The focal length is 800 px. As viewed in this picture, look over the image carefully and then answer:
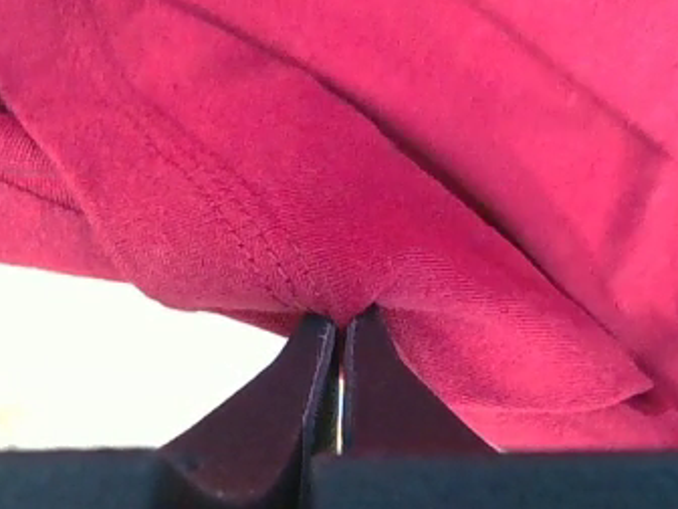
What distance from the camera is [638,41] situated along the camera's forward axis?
7.23 inches

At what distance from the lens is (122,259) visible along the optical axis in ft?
0.53

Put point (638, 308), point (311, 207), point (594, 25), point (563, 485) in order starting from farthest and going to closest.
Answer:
1. point (638, 308)
2. point (594, 25)
3. point (311, 207)
4. point (563, 485)

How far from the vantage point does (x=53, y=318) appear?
214 millimetres

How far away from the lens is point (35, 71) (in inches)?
6.45

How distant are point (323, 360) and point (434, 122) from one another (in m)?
0.10

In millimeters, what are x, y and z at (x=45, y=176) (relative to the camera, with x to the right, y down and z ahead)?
(-63, -17, 171)

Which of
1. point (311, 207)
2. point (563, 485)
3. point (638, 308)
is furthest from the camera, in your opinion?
point (638, 308)

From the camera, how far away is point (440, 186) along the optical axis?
18.0cm

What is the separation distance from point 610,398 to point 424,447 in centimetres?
11.8

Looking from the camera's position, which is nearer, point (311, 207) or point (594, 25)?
point (311, 207)

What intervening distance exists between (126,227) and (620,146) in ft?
0.40

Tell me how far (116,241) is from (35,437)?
99mm

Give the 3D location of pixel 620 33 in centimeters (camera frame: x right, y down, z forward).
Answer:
(6.7, -5.3, 18.3)

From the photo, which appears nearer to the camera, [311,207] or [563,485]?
[563,485]

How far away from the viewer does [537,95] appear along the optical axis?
0.19m

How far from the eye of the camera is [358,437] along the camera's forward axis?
8.4 centimetres

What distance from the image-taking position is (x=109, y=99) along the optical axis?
16.8 cm

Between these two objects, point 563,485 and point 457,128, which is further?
point 457,128

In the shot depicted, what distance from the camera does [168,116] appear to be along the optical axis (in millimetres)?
170

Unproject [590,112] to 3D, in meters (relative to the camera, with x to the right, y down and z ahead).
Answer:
(0.063, -0.035, 0.192)

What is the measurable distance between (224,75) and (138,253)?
45 mm
